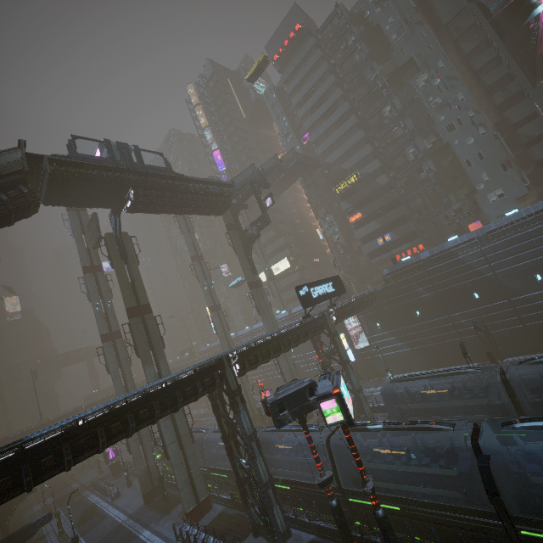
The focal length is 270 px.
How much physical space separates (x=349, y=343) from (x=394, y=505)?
28.2 m

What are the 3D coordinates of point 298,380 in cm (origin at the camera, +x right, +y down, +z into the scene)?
(138, 562, 1399)

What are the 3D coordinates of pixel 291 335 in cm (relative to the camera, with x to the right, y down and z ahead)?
(181, 581, 2461)

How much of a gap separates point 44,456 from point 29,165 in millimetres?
19651

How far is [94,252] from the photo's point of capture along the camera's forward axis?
3559 centimetres

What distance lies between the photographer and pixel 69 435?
12031mm

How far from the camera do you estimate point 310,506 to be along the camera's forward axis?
737 inches

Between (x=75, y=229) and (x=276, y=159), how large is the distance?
30.1 m

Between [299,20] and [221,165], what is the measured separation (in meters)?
34.4

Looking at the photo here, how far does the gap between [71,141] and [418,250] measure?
47.4 meters

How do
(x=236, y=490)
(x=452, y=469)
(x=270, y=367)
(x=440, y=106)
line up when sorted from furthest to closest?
(x=270, y=367)
(x=440, y=106)
(x=236, y=490)
(x=452, y=469)

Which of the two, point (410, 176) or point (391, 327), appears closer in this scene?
point (391, 327)

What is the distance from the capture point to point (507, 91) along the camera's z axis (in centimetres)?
3703

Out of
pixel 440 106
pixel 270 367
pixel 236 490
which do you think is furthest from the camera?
pixel 270 367

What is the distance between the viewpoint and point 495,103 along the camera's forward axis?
125 feet

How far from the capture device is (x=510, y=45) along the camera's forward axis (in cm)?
4756

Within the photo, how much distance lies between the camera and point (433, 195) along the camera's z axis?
145 ft

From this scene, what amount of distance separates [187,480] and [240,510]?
201 inches

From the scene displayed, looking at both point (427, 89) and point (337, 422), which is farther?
point (427, 89)

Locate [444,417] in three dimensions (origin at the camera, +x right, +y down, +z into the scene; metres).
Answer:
(11.83, 10.03, 18.61)

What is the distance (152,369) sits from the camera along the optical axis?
24891 millimetres

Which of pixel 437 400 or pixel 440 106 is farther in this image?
pixel 440 106

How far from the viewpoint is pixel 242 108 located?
72250mm
